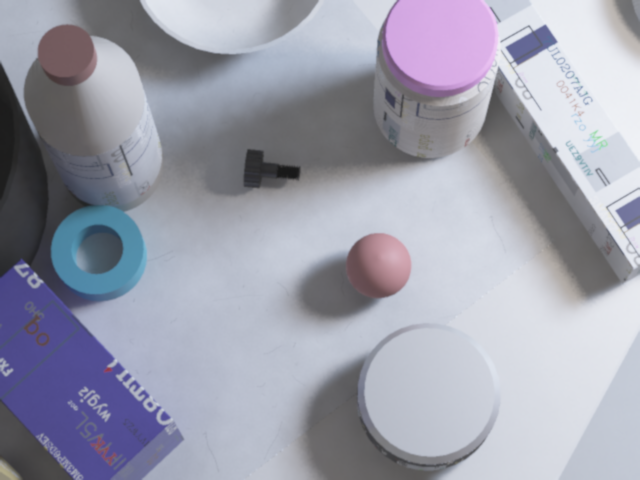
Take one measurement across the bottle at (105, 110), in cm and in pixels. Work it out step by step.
Physical span ~ 6.4 cm
Endpoints: (43, 142), (144, 92)
Apparent span = sqrt((144 - 43)**2 + (142 - 92)**2) = 113 px
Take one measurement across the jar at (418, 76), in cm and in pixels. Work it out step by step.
Physical span ~ 7.1 cm
Endpoints: (375, 74), (493, 81)
Apparent span = sqrt((493 - 375)**2 + (81 - 74)**2) = 118 px
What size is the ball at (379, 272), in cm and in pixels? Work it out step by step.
Physical span ~ 3.9 cm
Endpoints: (379, 233), (379, 297)
Apparent span = 297 - 233 = 64 px
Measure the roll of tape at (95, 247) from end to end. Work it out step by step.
Physical span ~ 6.0 cm
Endpoints: (77, 210), (120, 296)
Apparent span = sqrt((120 - 77)**2 + (296 - 210)**2) = 96 px
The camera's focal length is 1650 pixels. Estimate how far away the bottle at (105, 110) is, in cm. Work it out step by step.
Depth = focal length * physical span / apparent span = 1650 * 6.4 / 113 = 93.5 cm
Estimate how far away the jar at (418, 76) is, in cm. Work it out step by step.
Depth = focal length * physical span / apparent span = 1650 * 7.1 / 118 = 99.3 cm
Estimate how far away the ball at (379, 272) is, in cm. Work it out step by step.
Depth = focal length * physical span / apparent span = 1650 * 3.9 / 64 = 100.5 cm
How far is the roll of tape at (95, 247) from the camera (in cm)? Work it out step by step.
Depth = focal length * physical span / apparent span = 1650 * 6.0 / 96 = 103.1 cm
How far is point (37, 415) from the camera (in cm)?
93.8
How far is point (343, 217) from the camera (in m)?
1.04
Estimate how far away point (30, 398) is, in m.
0.94
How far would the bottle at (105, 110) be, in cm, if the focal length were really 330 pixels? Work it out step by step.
Depth = focal length * physical span / apparent span = 330 * 6.4 / 113 = 18.7 cm
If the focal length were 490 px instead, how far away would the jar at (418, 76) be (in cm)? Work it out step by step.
Depth = focal length * physical span / apparent span = 490 * 7.1 / 118 = 29.5 cm
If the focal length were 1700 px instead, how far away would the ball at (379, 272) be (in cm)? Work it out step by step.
Depth = focal length * physical span / apparent span = 1700 * 3.9 / 64 = 103.6 cm
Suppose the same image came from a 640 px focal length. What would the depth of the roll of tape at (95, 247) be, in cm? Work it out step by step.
Depth = focal length * physical span / apparent span = 640 * 6.0 / 96 = 40.0 cm
